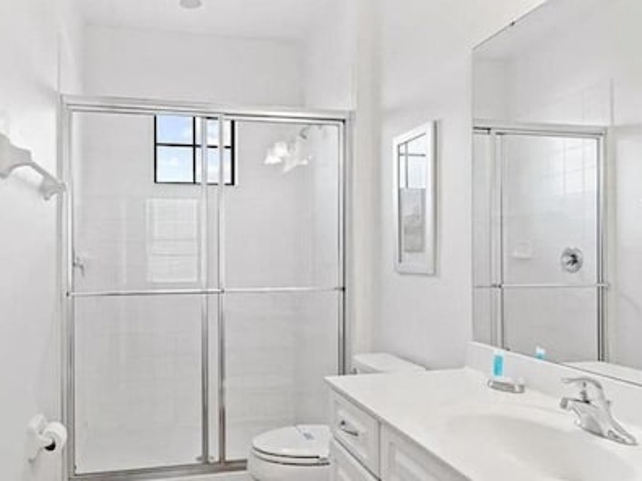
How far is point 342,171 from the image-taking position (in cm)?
292

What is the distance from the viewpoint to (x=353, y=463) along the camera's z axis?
1620 mm

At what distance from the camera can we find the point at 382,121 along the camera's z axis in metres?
2.76

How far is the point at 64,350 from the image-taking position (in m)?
2.51

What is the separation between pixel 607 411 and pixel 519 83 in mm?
993

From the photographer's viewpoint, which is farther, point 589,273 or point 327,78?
point 327,78

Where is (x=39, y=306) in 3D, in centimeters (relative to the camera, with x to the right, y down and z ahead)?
(-110, 26, 202)

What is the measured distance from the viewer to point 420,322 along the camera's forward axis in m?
2.38

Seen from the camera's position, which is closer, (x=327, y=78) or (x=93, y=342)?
(x=93, y=342)

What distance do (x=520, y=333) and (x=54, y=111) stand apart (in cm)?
211

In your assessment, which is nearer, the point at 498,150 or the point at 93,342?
the point at 498,150

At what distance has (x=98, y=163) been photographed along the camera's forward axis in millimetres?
2685

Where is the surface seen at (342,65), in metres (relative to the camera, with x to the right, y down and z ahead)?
(0.10, -0.93, 2.98)

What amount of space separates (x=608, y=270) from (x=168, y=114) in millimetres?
2099

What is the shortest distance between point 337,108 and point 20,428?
2181 mm

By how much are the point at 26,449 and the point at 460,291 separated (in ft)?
5.38

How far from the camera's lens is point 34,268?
1929 millimetres

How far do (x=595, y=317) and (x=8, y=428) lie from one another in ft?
5.60

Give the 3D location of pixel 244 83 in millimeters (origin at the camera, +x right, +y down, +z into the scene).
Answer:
(-515, -1037, 3621)

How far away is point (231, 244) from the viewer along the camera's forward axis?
289cm

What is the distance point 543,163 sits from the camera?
172 cm

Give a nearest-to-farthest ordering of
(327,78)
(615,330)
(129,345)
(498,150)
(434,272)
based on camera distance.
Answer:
(615,330), (498,150), (434,272), (129,345), (327,78)

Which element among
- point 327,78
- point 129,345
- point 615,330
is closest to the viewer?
point 615,330
